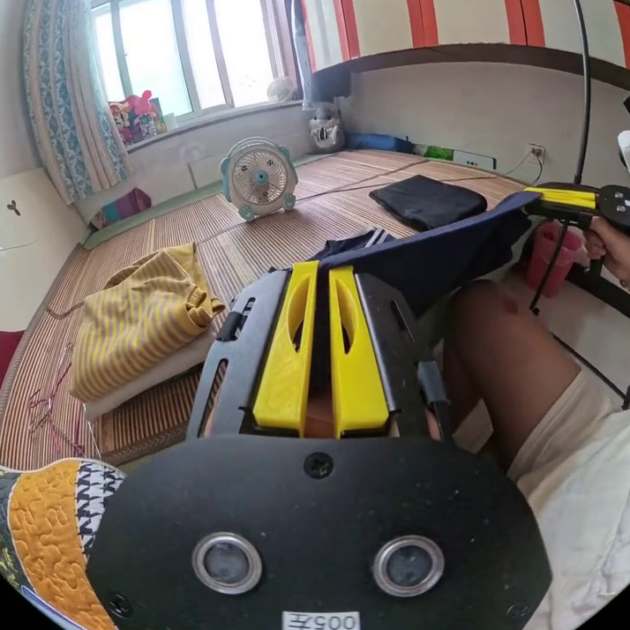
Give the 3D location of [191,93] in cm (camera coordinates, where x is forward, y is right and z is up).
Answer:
(131.4, -103.0, 170.2)

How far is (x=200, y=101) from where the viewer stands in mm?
1419

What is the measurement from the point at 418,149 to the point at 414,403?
6.645 ft

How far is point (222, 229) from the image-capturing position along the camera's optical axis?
3.114 feet

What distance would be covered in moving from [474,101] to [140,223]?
226.3 centimetres

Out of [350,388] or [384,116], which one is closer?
[350,388]

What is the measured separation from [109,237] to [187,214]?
2.093 ft

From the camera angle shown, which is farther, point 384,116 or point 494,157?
point 384,116

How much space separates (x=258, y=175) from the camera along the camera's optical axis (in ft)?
2.873

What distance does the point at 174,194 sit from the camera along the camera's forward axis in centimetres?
156.6

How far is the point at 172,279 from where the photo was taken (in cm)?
47.4

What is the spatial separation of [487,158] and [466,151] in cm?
16.0

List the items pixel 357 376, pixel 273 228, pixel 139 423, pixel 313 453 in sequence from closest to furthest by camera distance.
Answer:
pixel 313 453 → pixel 357 376 → pixel 139 423 → pixel 273 228

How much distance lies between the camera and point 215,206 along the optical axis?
3.999 feet

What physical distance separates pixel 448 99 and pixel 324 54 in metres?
0.877

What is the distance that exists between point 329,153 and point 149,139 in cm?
140.3

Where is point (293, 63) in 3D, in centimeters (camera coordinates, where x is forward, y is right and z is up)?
(138.4, -21.1, 209.1)

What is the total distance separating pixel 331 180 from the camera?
1.195 m

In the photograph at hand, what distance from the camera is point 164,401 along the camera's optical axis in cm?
45.6

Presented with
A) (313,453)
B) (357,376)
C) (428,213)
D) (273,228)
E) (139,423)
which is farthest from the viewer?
(273,228)

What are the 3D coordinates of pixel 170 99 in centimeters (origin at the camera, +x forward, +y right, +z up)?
(126.6, -117.9, 163.0)

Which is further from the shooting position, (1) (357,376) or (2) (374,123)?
(2) (374,123)

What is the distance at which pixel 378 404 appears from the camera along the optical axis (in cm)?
6.9
